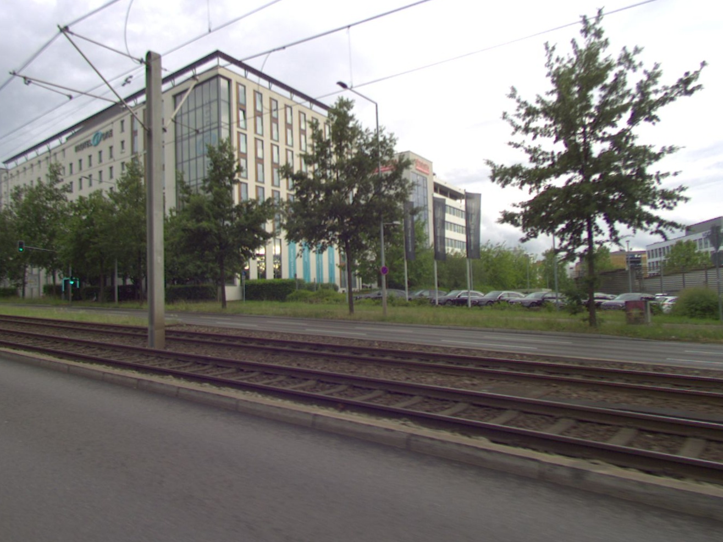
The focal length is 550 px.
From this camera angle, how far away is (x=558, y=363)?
11.3 meters

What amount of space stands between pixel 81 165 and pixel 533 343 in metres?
74.1

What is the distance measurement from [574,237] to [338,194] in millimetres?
10900

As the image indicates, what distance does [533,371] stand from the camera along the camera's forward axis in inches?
407

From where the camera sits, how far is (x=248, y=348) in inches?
503

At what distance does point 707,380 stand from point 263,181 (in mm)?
57135

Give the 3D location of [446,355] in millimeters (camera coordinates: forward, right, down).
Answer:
(11399, 1716, 1677)

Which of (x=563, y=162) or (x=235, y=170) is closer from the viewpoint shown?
(x=563, y=162)

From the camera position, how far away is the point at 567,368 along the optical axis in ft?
32.7

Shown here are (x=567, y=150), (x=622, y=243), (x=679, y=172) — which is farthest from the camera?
(x=567, y=150)

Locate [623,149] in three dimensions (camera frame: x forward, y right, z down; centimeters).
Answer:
(2226, 1010, -458)

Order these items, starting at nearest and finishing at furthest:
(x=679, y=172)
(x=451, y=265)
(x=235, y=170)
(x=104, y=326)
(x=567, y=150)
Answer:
(x=104, y=326) → (x=679, y=172) → (x=567, y=150) → (x=235, y=170) → (x=451, y=265)

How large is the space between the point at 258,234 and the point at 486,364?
27715 millimetres

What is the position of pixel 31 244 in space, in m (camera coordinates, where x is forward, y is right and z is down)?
(55.09, -34.75, -2.65)

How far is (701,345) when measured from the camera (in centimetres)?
1807

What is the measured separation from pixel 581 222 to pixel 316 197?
1282 cm

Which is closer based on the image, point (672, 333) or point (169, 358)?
point (169, 358)

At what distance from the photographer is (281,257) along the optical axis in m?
64.2

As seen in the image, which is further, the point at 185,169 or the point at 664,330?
the point at 185,169

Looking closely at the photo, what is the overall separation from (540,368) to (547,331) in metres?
12.6

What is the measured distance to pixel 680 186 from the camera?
71.4 feet

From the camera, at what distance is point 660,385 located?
29.3 feet

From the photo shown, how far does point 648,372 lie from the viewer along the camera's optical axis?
9278mm
